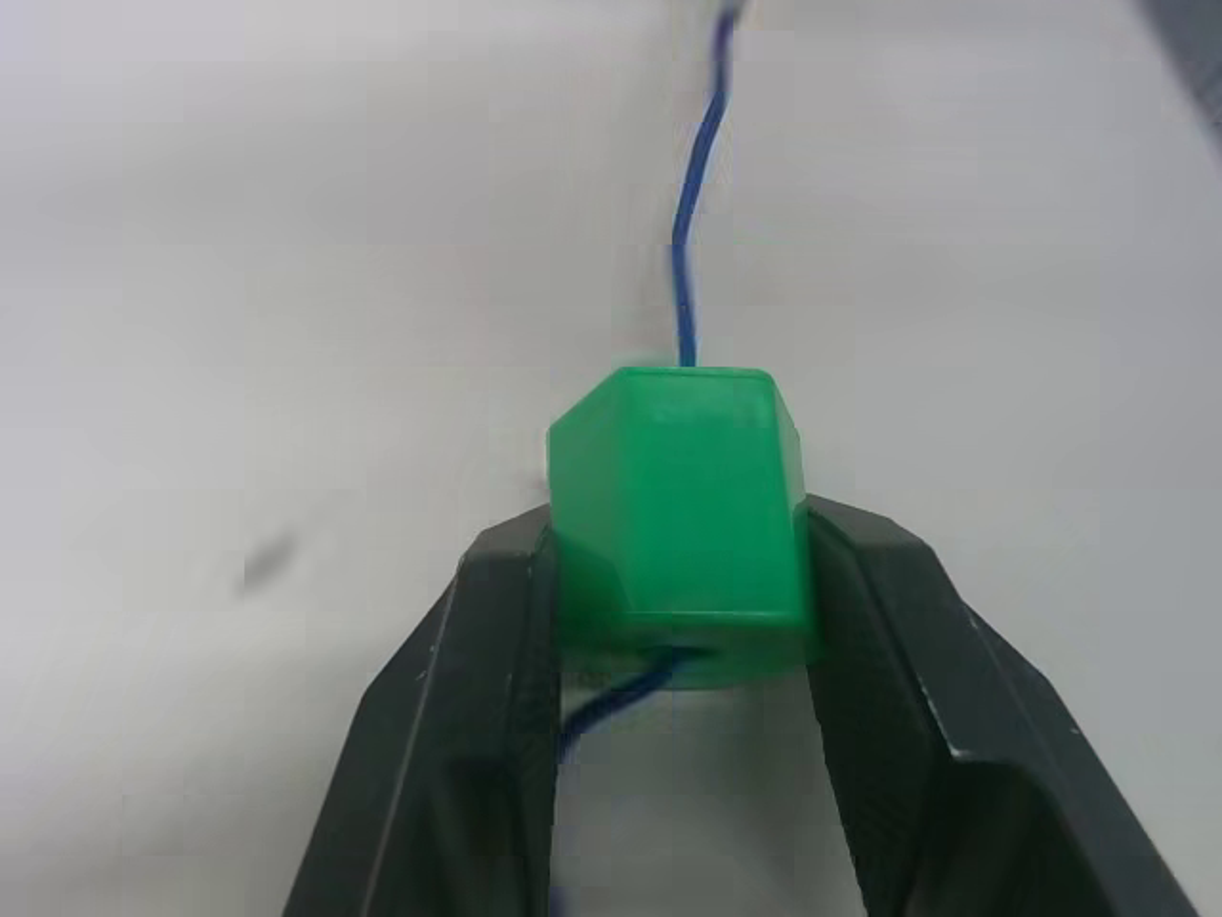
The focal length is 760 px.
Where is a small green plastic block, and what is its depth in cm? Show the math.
Pixel: (673, 463)
Endpoints: (670, 370), (692, 684)
Span in the image = sqrt((692 - 670)^2 + (684 - 370)^2) = 315 px
Physical span ≈ 3.7 cm
Distance from the camera = focal length * physical span / span in the image = 760 * 3.7 / 315 = 8.9 cm
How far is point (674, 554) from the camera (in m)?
0.078
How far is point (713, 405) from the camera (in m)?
0.086
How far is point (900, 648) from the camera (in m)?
0.064
